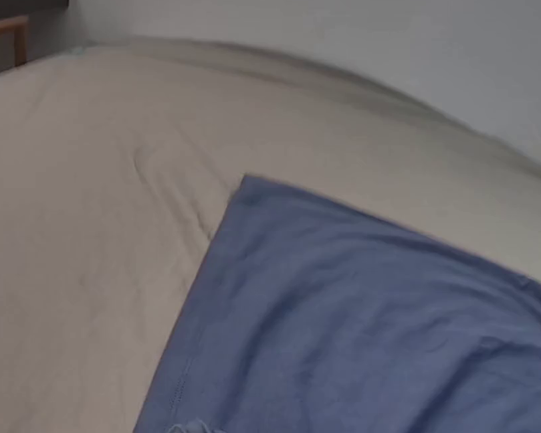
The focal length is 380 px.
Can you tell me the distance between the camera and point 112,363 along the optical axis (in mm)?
202

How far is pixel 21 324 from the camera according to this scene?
207 millimetres

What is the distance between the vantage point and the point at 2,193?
1.066 feet

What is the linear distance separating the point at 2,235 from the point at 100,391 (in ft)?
0.60

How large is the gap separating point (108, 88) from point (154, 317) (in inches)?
21.74

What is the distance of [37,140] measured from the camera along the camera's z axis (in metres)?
0.43

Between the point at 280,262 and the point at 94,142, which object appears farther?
the point at 94,142

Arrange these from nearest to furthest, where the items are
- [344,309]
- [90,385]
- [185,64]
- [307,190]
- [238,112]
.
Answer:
[90,385] → [344,309] → [307,190] → [238,112] → [185,64]

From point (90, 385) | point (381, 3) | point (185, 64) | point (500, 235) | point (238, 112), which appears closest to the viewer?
point (90, 385)

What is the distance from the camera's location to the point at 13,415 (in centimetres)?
15.5

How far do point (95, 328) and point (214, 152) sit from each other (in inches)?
11.97

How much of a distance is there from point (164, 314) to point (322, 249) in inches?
6.49

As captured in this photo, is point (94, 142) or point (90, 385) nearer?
point (90, 385)

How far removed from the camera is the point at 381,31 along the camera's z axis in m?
1.10

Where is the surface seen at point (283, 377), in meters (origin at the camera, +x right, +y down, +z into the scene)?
(0.009, 0.100, 0.222)

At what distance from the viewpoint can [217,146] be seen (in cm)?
49.5

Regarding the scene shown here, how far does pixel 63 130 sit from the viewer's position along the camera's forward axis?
468 mm

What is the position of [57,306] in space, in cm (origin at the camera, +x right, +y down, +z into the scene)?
(-14.6, 5.6, 22.7)

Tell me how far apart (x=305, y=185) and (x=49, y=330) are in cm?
32.3

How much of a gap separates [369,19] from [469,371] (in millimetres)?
1115

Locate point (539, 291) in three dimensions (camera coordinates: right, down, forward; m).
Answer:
(0.343, 0.071, 0.402)

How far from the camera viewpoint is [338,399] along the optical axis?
217 millimetres

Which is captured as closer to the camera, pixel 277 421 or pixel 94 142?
pixel 277 421
